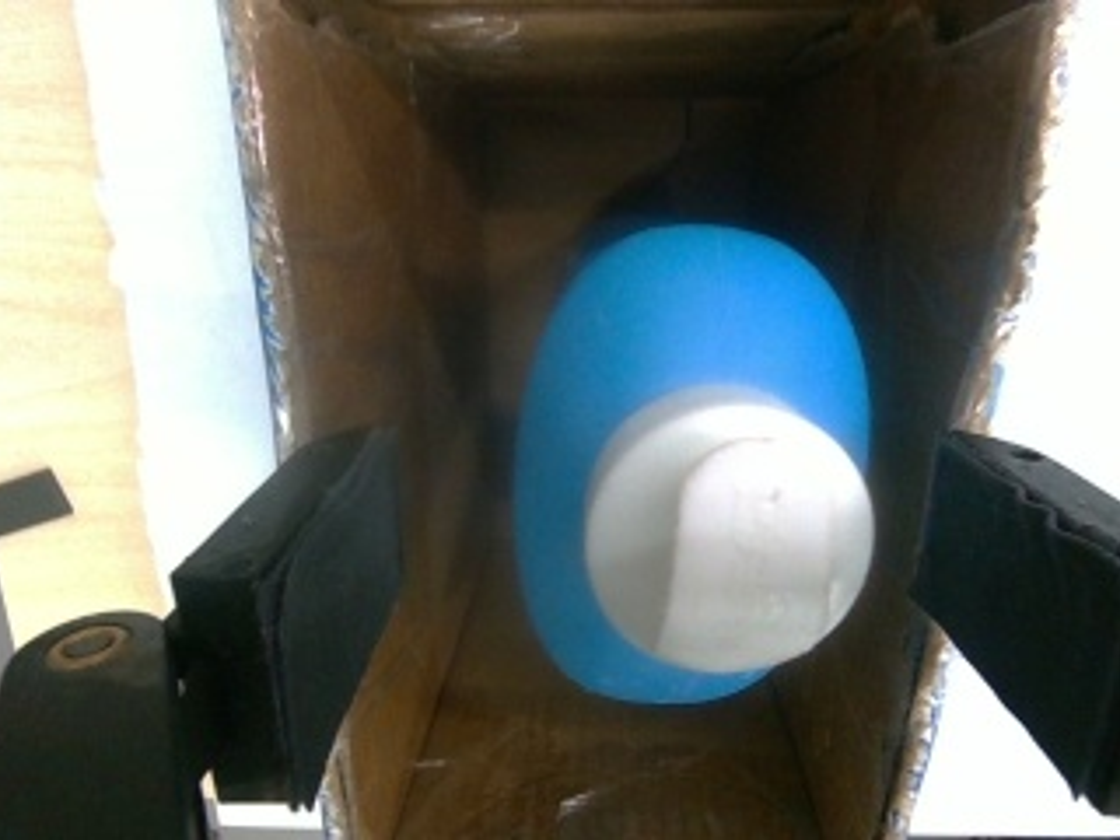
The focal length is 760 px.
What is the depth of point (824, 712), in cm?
15.3
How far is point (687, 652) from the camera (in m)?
0.082
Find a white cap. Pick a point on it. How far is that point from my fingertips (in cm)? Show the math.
Where the fingertips would meet: at (650, 464), depth ≈ 11.2 cm
White cap: at (726, 505), depth ≈ 7.7 cm
Ahead = object depth - fingertip depth = 7.7 - 11.2 = -3.5 cm
Right of the fingertips ≈ 0.4 cm
Down from the fingertips ≈ 0.2 cm
Total distance = sqrt(ahead^2 + right^2 + down^2) = sqrt((-3.5)^2 + 0.4^2 + 0.2^2) = 3.5 cm
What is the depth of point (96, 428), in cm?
28.9
